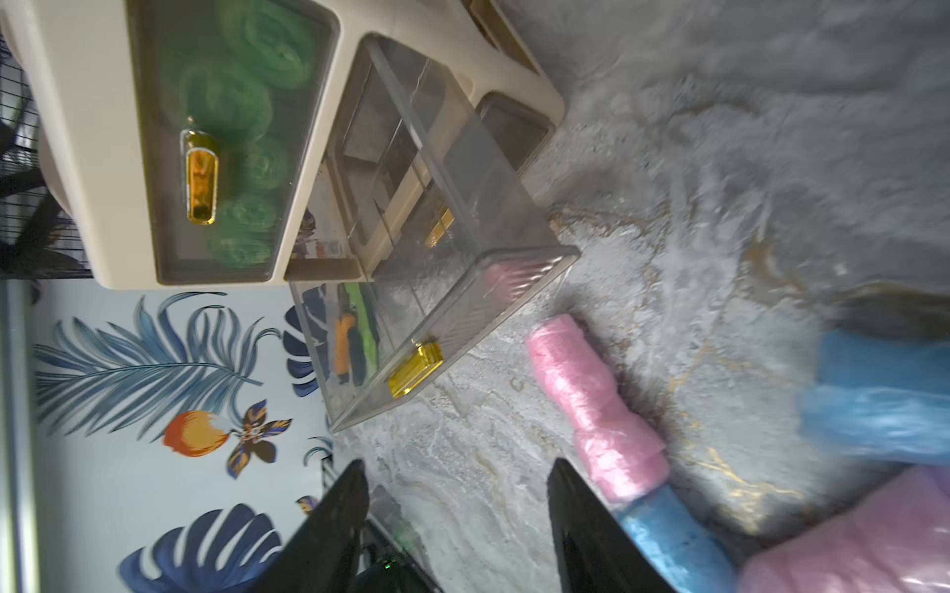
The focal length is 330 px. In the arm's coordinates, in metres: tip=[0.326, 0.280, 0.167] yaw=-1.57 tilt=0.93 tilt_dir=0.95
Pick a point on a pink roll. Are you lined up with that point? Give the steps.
Pink roll: pixel (592, 401)
Going straight down, the gripper lands at: (653, 384)
Offset right in the image: about -0.025 m
Offset up in the image: about -0.009 m
Image right, in the arm's axes = (cos(yaw), sin(yaw)) = (cos(-1.57), sin(-1.57)) = (0.001, -1.000)
Image up, in the arm's axes = (-sin(yaw), cos(yaw)) = (1.000, 0.001)
Move = offset right * image right + offset up * image up = -0.025 * (0.001, -1.000) + (-0.009) * (1.000, 0.001) = (-0.009, 0.025) m
Goal = tip + move = (0.326, 0.280) + (-0.009, 0.025) = (0.317, 0.305) m
Length of the move = sqrt((-0.009)^2 + 0.025^2) = 0.027 m
Lined up (within 0.02 m)? 0.027 >= 0.02, so no
